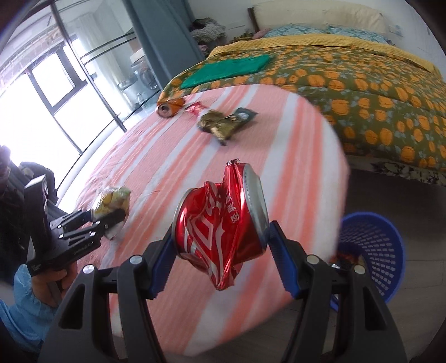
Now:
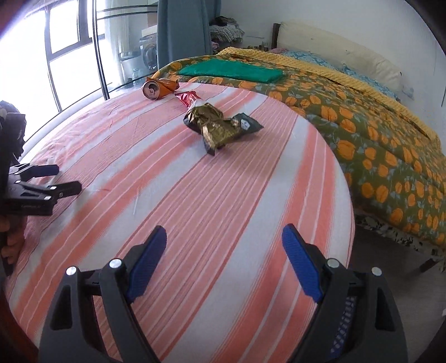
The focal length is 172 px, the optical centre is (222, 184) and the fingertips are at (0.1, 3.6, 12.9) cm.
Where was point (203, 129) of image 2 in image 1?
[213, 129]
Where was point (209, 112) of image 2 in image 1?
[214, 116]
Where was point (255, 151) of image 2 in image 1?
[256, 133]
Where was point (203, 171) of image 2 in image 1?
[221, 158]
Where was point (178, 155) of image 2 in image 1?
[201, 152]
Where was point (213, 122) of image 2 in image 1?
[218, 122]
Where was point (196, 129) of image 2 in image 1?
[208, 131]
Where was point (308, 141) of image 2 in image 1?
[297, 113]
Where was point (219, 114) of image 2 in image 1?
[221, 115]
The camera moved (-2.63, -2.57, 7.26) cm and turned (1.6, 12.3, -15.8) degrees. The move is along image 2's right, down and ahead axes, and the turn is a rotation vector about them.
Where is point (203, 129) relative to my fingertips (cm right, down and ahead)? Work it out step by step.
Match in image 1: (213, 129)
Lens distortion: small
With the camera's turn undone = (213, 129) rotated by (-1.6, -12.3, 15.8) degrees = (191, 127)
Parallax in x = 191 - 203 = -12 px
Pixels from centre = 191 - 222 = -31 px
Depth = (focal length · move right - pixels from centre · move ahead) / parallax = (172 · (-2.63) - (-31) · 7.26) / (-12) = (-452.36 - (-225.06)) / (-12) = -227.3 / (-12) = 18.9 cm
Right of the camera ≈ -2.2 cm
Down from the camera ≈ -6.3 cm
Offset = (right, down, depth) - fingertips = (-2.2, -6.3, 18.9) - (0.1, 3.6, 12.9) = (-2.3, -9.9, 6.0) cm
Between the fingers? no
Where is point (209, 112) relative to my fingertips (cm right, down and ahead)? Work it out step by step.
Match in image 1: (214, 116)
Lens distortion: too large to triangulate
Estimated depth ≈ 20.6 cm
Right of the camera ≈ -1.8 cm
Down from the camera ≈ -9.3 cm
Offset = (right, down, depth) - fingertips = (-1.8, -9.3, 20.6) - (0.1, 3.6, 12.9) = (-1.9, -12.9, 7.7) cm
Between the fingers? no
